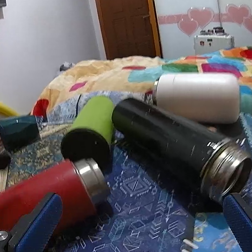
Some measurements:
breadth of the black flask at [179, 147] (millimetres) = 56
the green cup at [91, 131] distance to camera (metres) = 0.221
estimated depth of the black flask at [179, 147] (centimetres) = 17.5
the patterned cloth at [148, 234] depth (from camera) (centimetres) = 15.7
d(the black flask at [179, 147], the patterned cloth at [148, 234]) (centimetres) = 8.4
